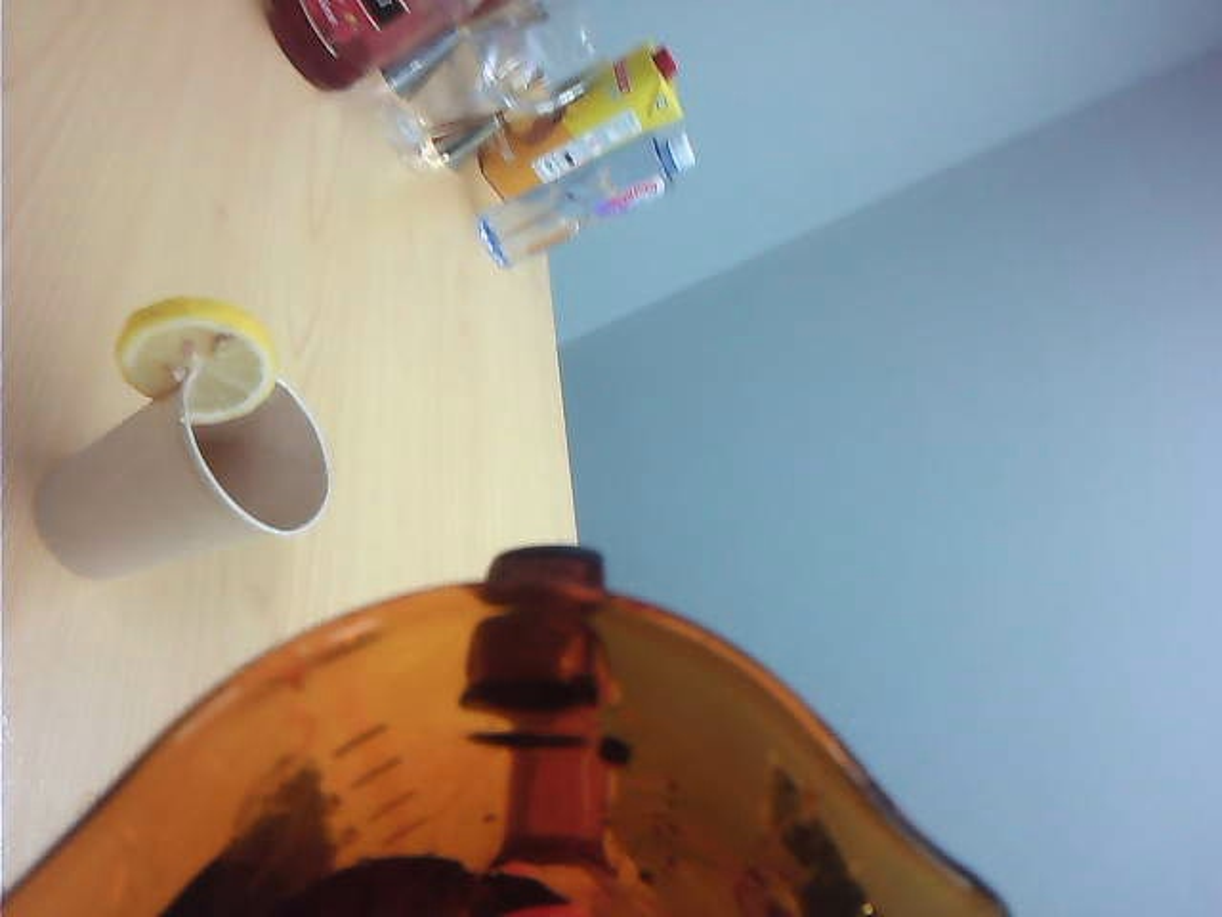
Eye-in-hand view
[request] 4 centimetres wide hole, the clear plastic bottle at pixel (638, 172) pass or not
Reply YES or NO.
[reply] NO.
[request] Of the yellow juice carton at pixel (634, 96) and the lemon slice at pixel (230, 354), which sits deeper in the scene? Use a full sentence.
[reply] Between the yellow juice carton at pixel (634, 96) and the lemon slice at pixel (230, 354), the object deeper in the scene is the yellow juice carton.
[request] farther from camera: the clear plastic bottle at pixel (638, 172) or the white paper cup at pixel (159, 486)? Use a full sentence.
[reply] Of the clear plastic bottle at pixel (638, 172) and the white paper cup at pixel (159, 486), the more remote from the camera is the clear plastic bottle.
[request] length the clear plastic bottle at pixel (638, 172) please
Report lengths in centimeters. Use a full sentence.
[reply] The overall length of the clear plastic bottle at pixel (638, 172) works out to 24 centimetres.
